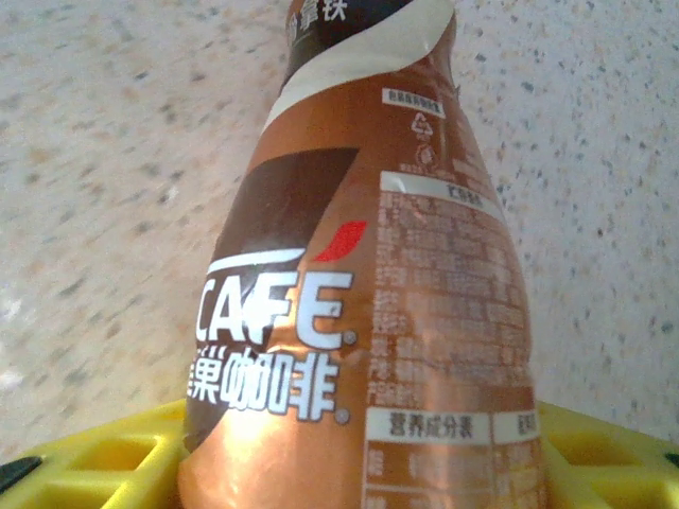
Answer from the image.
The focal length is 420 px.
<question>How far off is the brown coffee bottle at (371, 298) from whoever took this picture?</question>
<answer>5.5 centimetres</answer>
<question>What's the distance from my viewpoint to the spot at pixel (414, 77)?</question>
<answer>7.0 centimetres</answer>
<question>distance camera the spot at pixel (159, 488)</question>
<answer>6.0 centimetres</answer>
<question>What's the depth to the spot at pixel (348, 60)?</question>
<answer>7.2 centimetres</answer>
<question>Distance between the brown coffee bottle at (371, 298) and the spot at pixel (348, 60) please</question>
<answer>4.3 centimetres</answer>
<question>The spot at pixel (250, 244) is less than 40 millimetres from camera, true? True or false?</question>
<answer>false</answer>
